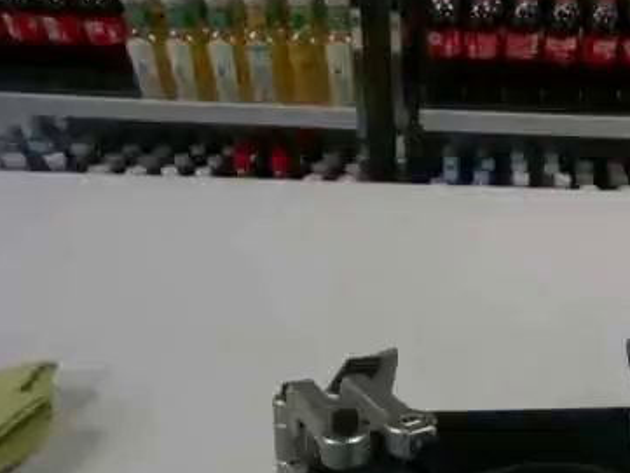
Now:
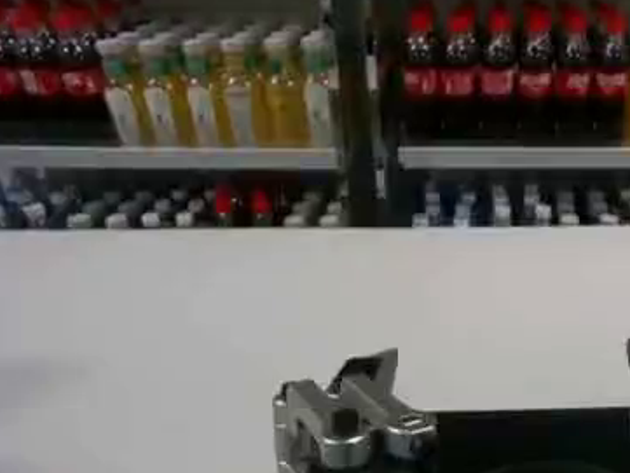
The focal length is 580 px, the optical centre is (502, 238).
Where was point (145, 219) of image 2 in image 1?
[164, 171]
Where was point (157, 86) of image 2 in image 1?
[179, 37]
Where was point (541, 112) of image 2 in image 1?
[566, 79]
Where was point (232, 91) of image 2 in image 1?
[254, 46]
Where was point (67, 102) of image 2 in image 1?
[88, 50]
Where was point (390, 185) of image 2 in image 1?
[409, 149]
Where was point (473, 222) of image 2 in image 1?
[492, 188]
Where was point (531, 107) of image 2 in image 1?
[556, 73]
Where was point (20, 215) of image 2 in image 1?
[40, 165]
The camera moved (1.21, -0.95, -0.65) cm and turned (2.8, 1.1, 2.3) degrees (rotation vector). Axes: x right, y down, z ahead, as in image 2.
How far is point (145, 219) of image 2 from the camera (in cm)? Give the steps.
Same point in image 1: (164, 171)
Lens distortion: small
Without the rotation = (164, 171) rotated by (-2.8, -1.1, -2.3) degrees = (148, 213)
Disparity in y = 213 - 219 = -6 px, too small to triangulate
Depth ≈ 115.3 cm
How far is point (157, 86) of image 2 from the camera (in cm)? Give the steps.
Same point in image 1: (179, 37)
Lens distortion: small
Without the rotation = (179, 37) rotated by (-2.8, -1.1, -2.3) degrees = (162, 79)
Disparity in y = 79 - 86 = -7 px, too small to triangulate
Depth ≈ 105.6 cm
